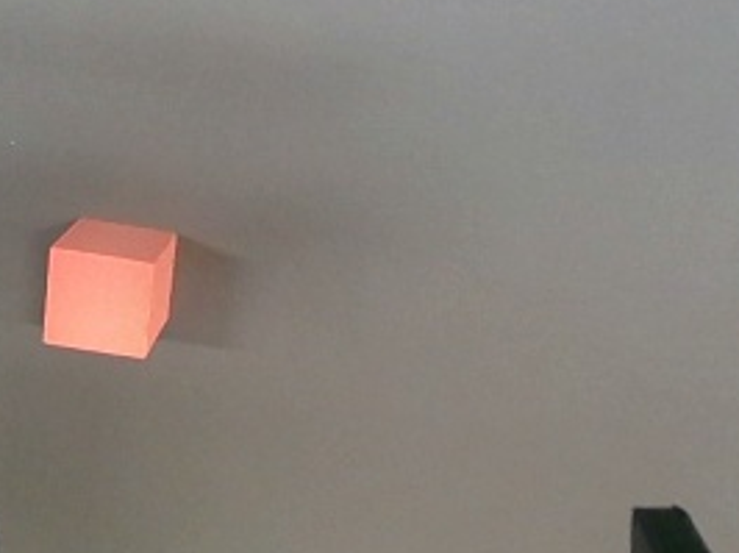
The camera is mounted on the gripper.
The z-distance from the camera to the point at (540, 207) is 657 mm.
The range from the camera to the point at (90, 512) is 756 mm.
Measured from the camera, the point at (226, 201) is 670 mm away.
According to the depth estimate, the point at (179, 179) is 667 mm from the camera.
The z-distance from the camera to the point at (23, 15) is 636 mm.
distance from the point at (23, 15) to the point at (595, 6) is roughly 342 mm
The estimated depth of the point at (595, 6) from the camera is 611 mm.
